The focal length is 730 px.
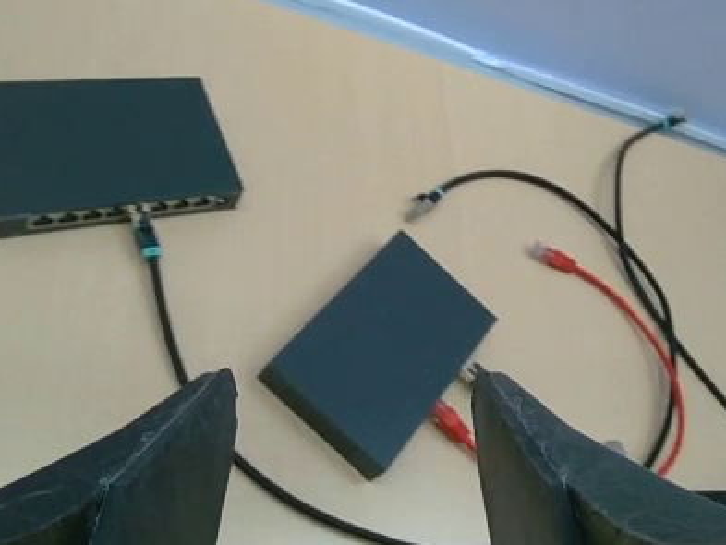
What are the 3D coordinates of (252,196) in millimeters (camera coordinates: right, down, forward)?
(-79, -54, 526)

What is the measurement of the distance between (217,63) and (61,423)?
30.9 centimetres

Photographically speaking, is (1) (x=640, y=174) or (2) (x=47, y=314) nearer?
(2) (x=47, y=314)

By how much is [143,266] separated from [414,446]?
0.696 ft

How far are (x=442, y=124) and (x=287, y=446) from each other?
13.33 inches

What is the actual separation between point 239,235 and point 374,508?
0.205 meters

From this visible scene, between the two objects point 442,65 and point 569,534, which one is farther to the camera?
point 442,65

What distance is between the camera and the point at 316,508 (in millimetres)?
427

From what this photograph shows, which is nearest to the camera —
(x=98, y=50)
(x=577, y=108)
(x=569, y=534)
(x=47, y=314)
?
(x=569, y=534)

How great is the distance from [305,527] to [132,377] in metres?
0.135

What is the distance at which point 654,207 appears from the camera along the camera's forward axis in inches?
28.56

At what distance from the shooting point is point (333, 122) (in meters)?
0.597

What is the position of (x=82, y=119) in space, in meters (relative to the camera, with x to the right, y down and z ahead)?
(-0.180, -0.098, 0.472)

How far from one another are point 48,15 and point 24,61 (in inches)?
1.98

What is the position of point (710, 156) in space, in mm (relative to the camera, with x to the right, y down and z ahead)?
(399, -133, 821)

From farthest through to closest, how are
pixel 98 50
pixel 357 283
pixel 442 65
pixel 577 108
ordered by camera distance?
1. pixel 577 108
2. pixel 442 65
3. pixel 98 50
4. pixel 357 283

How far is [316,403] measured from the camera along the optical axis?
0.437 meters

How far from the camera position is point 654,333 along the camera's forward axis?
0.633 metres

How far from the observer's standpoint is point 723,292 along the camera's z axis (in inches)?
27.74

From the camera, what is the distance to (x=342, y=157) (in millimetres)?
581

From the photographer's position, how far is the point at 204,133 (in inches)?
19.95

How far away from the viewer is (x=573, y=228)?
65.8 cm

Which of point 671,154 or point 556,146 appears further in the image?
point 671,154
